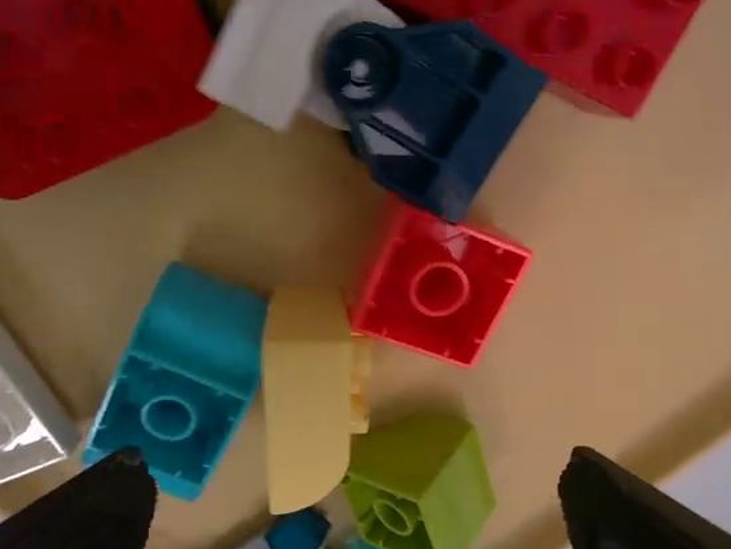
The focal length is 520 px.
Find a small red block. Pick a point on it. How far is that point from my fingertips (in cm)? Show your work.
Where the fingertips would meet: pixel (354, 476), depth ~ 9.5 cm
Small red block: pixel (441, 291), depth ~ 12.5 cm
Ahead = object depth - fingertip depth = 12.5 - 9.5 = 3.0 cm
Right of the fingertips ~ 2.1 cm
Down from the fingertips ~ -3.4 cm
Straight-line distance = sqrt(ahead**2 + right**2 + down**2) = sqrt(3.0**2 + 2.1**2 + (-3.4)**2) = 5.0 cm
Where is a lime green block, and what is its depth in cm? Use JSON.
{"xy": [428, 484], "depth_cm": 13.6}
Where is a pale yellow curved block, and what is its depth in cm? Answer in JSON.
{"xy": [306, 396], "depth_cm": 11.7}
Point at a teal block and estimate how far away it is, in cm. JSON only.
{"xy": [176, 382], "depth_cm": 13.0}
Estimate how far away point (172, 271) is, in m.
0.130
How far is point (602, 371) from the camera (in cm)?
15.4
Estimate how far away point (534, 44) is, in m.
0.101
